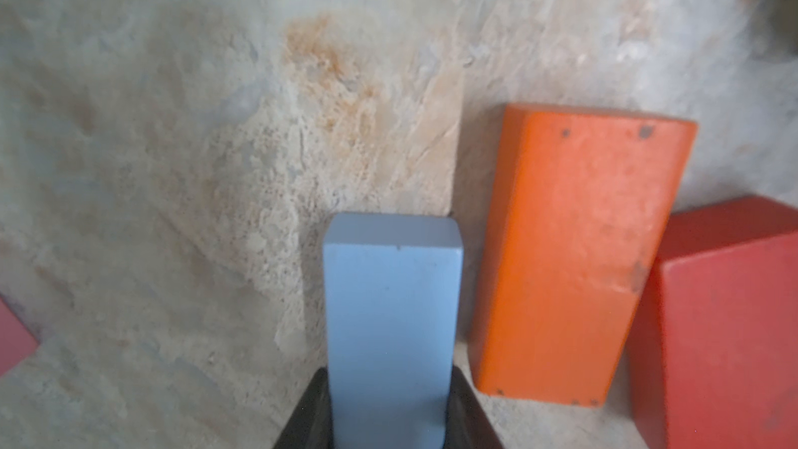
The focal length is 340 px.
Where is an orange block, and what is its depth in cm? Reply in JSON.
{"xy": [577, 246], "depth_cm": 6.2}
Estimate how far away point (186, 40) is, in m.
0.069
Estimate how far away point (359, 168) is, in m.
0.076
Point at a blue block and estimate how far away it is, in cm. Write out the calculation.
Pixel: (392, 330)
Endpoints: (326, 337), (453, 344)
Size in pixels = √((453 - 326)² + (344 - 337)²) = 127 px
Actual size ≈ 2.8 cm
Distance = focal length · actual size / size in pixels = 340 · 2.8 / 127 = 7.5 cm
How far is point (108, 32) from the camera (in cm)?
7.0
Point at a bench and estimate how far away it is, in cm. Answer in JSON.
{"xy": [184, 79], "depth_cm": 7.2}
